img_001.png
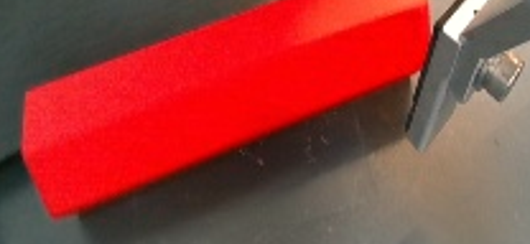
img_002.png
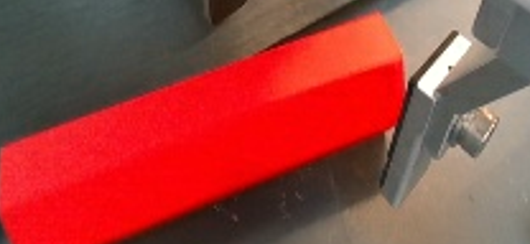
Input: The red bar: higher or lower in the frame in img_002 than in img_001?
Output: Lower
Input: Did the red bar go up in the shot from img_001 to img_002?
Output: No
